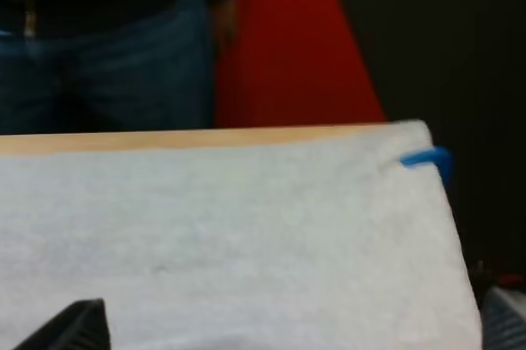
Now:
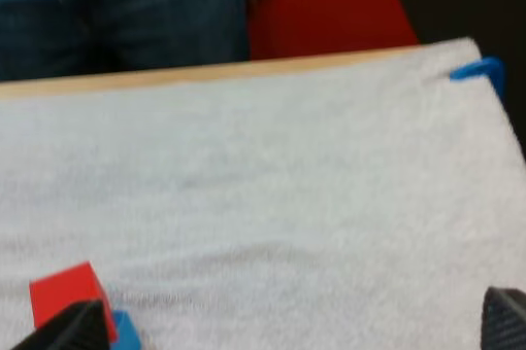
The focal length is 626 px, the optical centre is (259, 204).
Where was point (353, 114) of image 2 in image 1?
[314, 198]
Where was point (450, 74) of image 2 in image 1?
[403, 160]
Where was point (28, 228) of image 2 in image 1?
[8, 308]
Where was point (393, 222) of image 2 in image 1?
[347, 320]
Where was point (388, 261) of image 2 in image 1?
out of view
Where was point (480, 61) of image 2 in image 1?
[430, 149]
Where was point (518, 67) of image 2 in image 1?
[464, 120]
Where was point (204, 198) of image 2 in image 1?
[176, 283]
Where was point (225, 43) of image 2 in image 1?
[193, 100]
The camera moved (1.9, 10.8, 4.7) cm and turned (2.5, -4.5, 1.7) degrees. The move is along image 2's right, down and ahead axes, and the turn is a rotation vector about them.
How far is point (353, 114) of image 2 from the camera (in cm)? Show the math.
Same point in image 1: (314, 198)
Lens distortion: small
With the camera's turn undone = (314, 198) rotated by (-2.5, 4.5, -1.7) degrees = (364, 223)
Shift in y = 223 - 114 = 109 px
Pixels from centre = 223 - 204 = 19 px
Depth = (focal length * move down - pixels from centre * move ahead) / shift = (626 * 10.8 - 19 * 4.7) / 109 = (6760.8 - 89.3) / 109 = 6671.5 / 109 = 61.2 cm
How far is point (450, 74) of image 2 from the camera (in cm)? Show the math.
Same point in image 1: (403, 160)
Lens distortion: small
With the camera's turn undone = (403, 160) rotated by (-2.5, 4.5, -1.7) degrees = (454, 182)
Shift in y = 182 - 74 = 108 px
Pixels from centre = 182 - 204 = -22 px
Depth = (focal length * move down - pixels from centre * move ahead) / shift = (626 * 10.8 - (-22) * 4.7) / 108 = (6760.8 - (-103.4)) / 108 = 6864.2 / 108 = 63.6 cm
